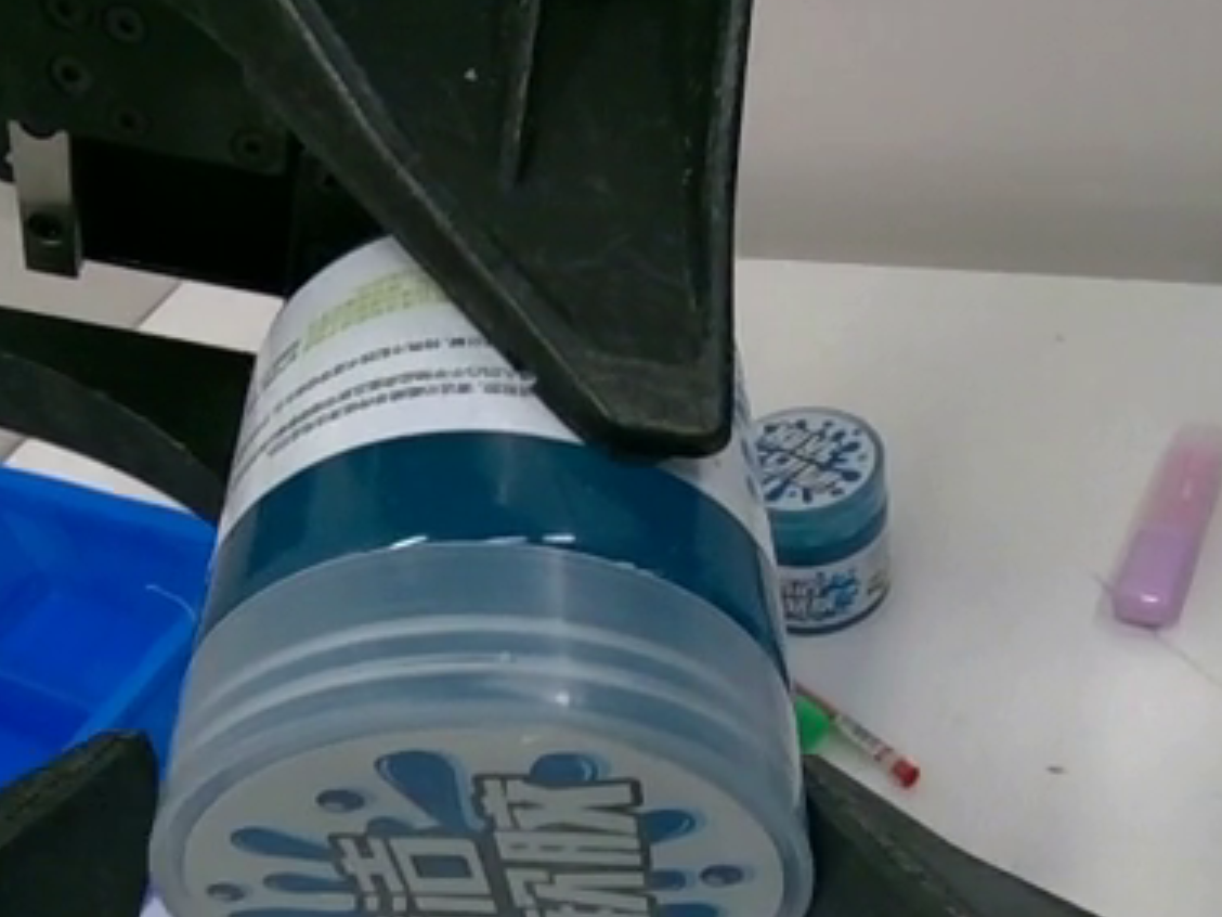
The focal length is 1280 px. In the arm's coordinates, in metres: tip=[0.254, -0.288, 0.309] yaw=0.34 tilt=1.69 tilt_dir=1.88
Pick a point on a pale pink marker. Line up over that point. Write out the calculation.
Pale pink marker: at (1148, 590)
Spot straight below the gripper: (451, 778)
Gap right in the image ≈ 0.198 m
Gap up in the image ≈ 0.277 m
Image right, in the arm's axes = (cos(yaw), sin(yaw)) = (cos(0.34), sin(0.34)) = (0.943, 0.333)
Image up, in the arm's axes = (-sin(yaw), cos(yaw)) = (-0.333, 0.943)
Move = gap right × image right + gap up × image up = 0.198 × (0.943, 0.333) + 0.277 × (-0.333, 0.943) = (0.094, 0.327) m
Target = tip + move = (0.254, -0.288) + (0.094, 0.327) = (0.348, 0.039) m
Length of the move = √(0.094² + 0.327²) = 0.340 m
Already lined up (within 0.02 m)? 0.340 ≥ 0.02, so no
